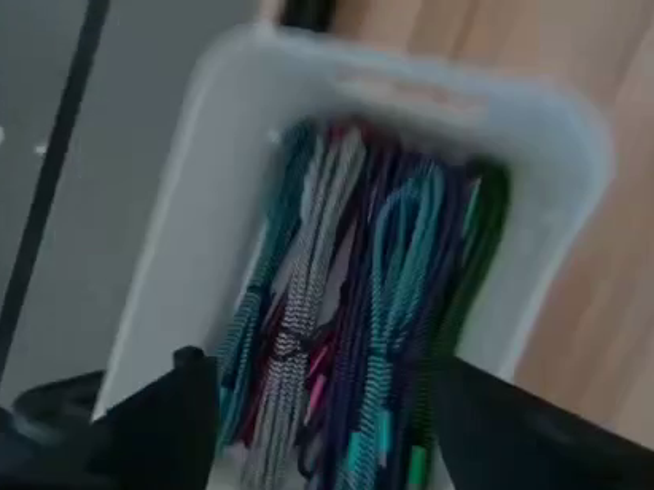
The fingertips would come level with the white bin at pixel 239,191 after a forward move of 12 cm.
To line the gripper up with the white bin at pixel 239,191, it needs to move 3 cm to the left.
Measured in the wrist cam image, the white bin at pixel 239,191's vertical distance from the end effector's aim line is 2 cm up.
